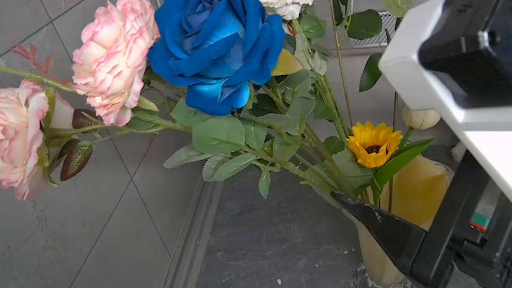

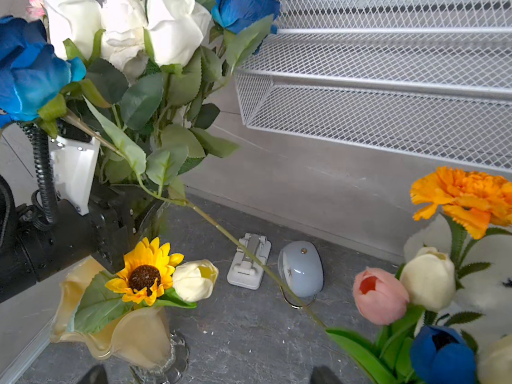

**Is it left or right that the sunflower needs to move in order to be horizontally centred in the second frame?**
Right

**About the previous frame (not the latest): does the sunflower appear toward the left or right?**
Right

